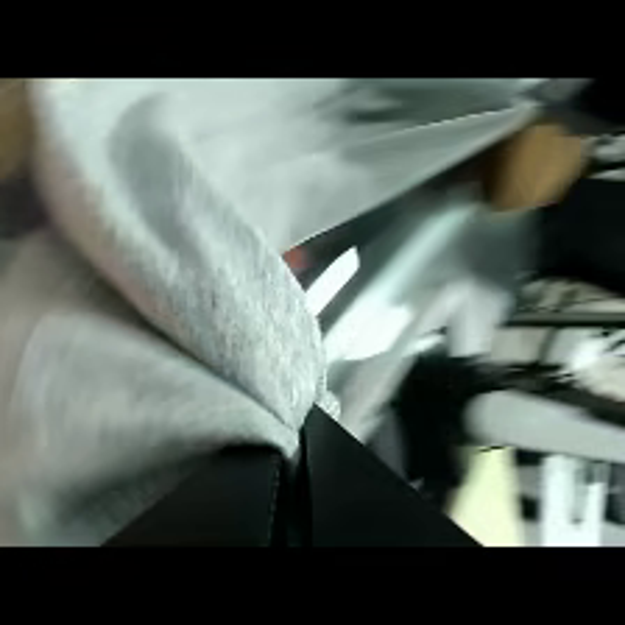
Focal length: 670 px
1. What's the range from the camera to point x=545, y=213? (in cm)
175.8 cm
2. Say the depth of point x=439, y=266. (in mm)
801 mm
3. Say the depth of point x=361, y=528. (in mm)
110 mm
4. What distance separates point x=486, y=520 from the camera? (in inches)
35.5 in
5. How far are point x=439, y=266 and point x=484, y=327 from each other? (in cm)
19.7 cm
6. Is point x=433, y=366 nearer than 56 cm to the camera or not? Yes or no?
No
